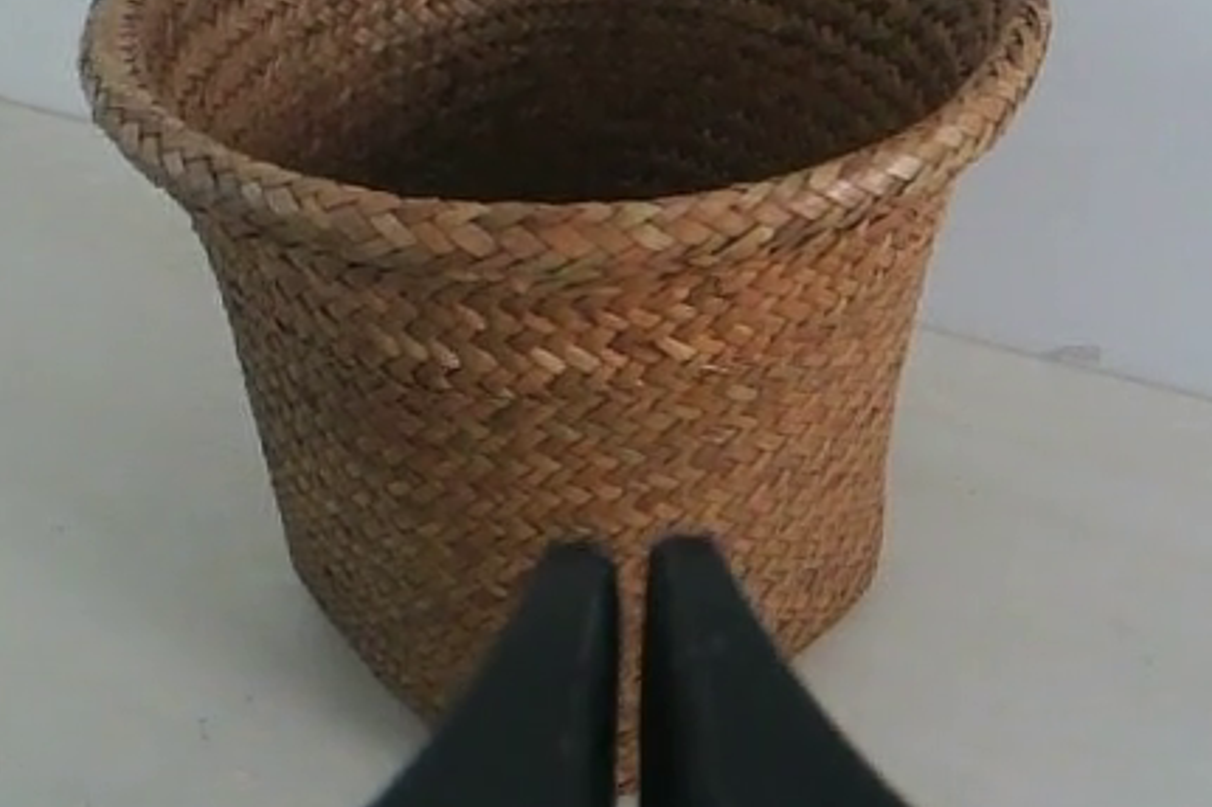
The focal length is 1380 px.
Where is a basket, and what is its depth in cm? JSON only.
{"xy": [563, 130], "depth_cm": 57.4}
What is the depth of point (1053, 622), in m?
0.496
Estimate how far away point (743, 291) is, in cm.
32.8
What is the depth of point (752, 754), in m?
0.082
